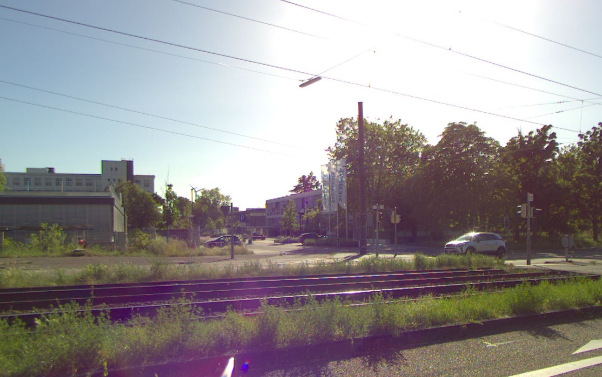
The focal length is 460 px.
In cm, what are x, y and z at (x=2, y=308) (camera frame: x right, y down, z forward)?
(-527, 203, 787)

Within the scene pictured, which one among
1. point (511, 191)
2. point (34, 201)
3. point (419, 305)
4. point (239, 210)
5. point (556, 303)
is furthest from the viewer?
point (511, 191)

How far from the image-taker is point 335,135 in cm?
6741

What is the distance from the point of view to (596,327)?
6.98 metres

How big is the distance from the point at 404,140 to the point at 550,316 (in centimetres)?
5671

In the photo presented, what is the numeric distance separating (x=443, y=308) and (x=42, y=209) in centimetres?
4376

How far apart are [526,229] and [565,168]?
27.8 feet

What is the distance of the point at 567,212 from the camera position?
192ft

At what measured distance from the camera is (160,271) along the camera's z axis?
1252cm

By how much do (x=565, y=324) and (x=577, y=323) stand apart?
0.58 feet

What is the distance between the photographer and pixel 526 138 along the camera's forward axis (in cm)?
4756

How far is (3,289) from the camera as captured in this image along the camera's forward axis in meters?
9.40

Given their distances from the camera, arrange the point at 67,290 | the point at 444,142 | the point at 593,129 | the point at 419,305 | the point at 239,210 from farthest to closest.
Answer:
the point at 593,129 → the point at 444,142 → the point at 239,210 → the point at 67,290 → the point at 419,305

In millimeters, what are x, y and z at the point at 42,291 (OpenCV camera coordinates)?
(-5652, 2162, 9783)

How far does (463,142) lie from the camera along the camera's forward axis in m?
48.1

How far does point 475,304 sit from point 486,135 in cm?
4562

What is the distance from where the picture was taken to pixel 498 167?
4711 centimetres

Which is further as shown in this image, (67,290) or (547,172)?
(547,172)

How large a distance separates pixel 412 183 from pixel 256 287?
138 ft

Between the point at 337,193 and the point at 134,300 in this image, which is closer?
the point at 134,300

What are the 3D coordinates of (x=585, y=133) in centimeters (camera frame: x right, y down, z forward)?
(3350, -610, 5519)

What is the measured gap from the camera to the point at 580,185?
55365 millimetres

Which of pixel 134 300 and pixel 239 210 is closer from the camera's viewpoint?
pixel 134 300
